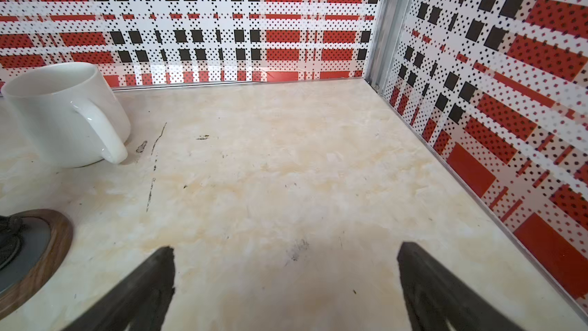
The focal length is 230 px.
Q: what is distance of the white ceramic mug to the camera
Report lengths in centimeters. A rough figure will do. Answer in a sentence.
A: The camera is separated from the white ceramic mug by 23 cm.
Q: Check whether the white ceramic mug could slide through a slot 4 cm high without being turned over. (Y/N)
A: N.
